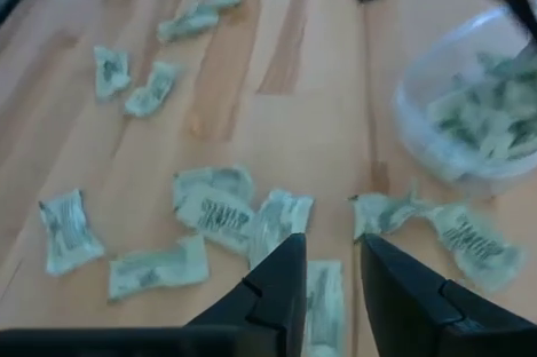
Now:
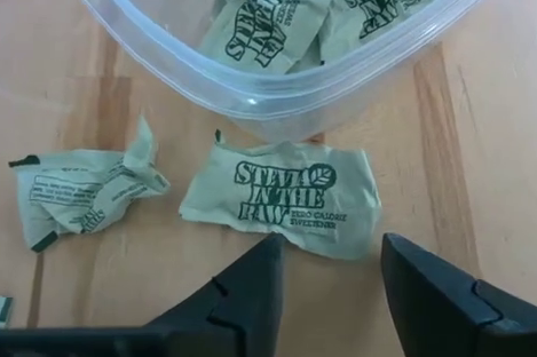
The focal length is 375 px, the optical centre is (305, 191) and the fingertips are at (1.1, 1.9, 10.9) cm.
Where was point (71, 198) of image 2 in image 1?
[376, 216]
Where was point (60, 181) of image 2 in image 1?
[370, 207]
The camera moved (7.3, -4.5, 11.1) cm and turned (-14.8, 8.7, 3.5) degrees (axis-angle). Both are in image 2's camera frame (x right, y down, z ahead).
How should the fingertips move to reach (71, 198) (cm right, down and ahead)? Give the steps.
Match in image 1: (376, 216)
Lens distortion: small
With the camera's turn undone = (376, 216) rotated by (14.8, -8.7, -3.5) degrees = (317, 116)
Disparity in x = 317 - 71 = 246 px
Pixels from centre = 317 - 305 = 12 px
Depth = (focal length * move right - pixels from centre * move ahead) / disparity = (375 * 7.3 - 12 * 11.1) / 246 = (2737.5 - 133.2) / 246 = 2604.3 / 246 = 10.6 cm
Right of the camera = (x - centre x) * depth / focal length = (71 - 305) * 10.6 / 375 = -6.6 cm
Down from the camera = (y - centre y) * depth / focal length = (198 - 191) * 10.6 / 375 = 0.2 cm
From the fingertips = (right, down, depth) - fingertips = (-6.6, 0.2, 10.6) - (1.1, 1.9, 10.9) = (-7.7, -1.7, -0.3) cm
Between the fingers? no
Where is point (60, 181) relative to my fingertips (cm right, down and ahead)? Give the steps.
Match in image 1: (370, 207)
Lens distortion: small
With the camera's turn undone = (370, 207) rotated by (14.8, -8.7, -3.5) degrees = (311, 107)
Disparity in x = 311 - 60 = 251 px
Pixels from centre = 311 - 305 = 6 px
Depth = (focal length * move right - pixels from centre * move ahead) / disparity = (375 * 7.3 - 6 * 11.1) / 251 = (2737.5 - 66.6) / 251 = 2670.9 / 251 = 10.6 cm
Right of the camera = (x - centre x) * depth / focal length = (60 - 305) * 10.6 / 375 = -6.9 cm
Down from the camera = (y - centre y) * depth / focal length = (181 - 191) * 10.6 / 375 = -0.3 cm
From the fingertips = (right, down, depth) - fingertips = (-6.9, -0.3, 10.6) - (1.1, 1.9, 10.9) = (-8.0, -2.2, -0.3) cm
Between the fingers? no
